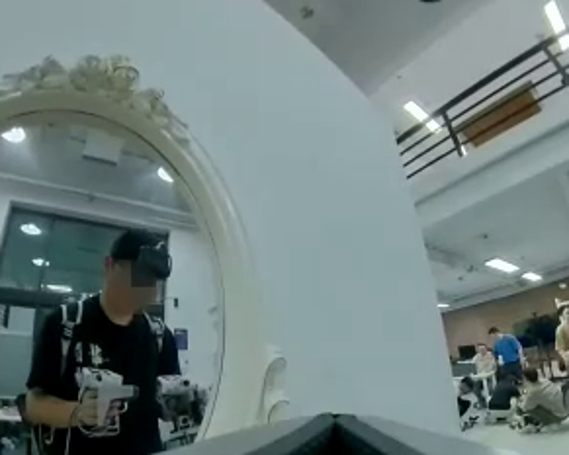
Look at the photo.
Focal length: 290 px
How far is point (440, 120) from me, looking through this camera?

About 3.283 m

Tell me how far into the scene point (282, 170) sits, measured from the camera.

About 0.587 m

Tell me the distance from the viewpoint to point (176, 213).

About 0.442 m

Which is the far one, point (239, 330) or point (319, 133)?

Point (319, 133)

